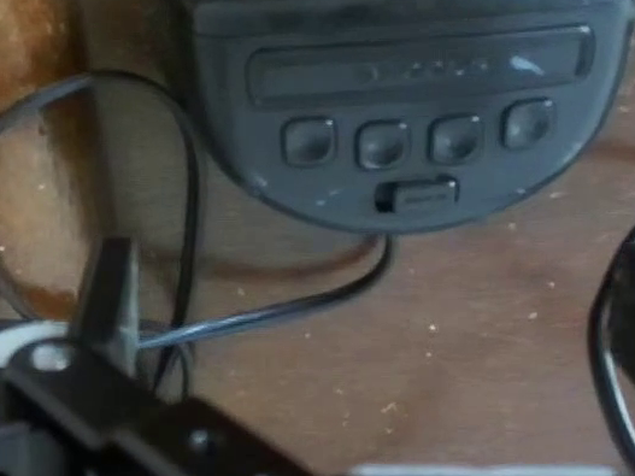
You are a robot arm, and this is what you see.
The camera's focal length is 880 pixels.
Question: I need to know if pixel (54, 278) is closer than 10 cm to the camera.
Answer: No.

